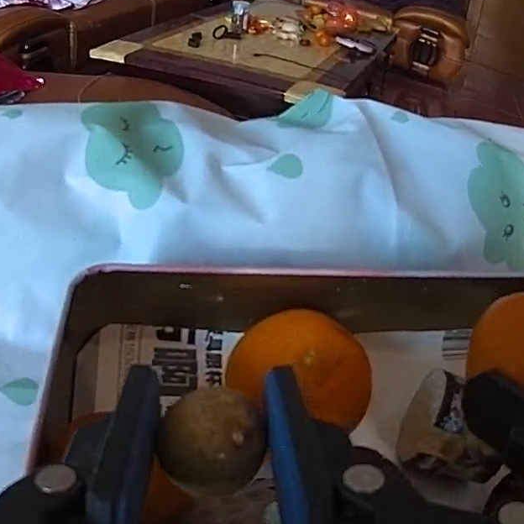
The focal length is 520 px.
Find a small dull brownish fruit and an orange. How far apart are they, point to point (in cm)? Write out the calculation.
Small dull brownish fruit: pixel (214, 434), depth: about 10.2 cm
Orange: pixel (331, 366), depth: about 14.7 cm
Offset across the image: about 3.5 cm
Depth offset = 14.7 - 10.2 = 4.5 cm
Straight-line distance = sqrt(offset across the image^2 + depth offset^2) = sqrt(3.5^2 + 4.5^2) = 5.7 cm
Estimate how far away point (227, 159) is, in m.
0.204
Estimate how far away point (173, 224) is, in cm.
18.8
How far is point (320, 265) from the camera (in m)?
0.194
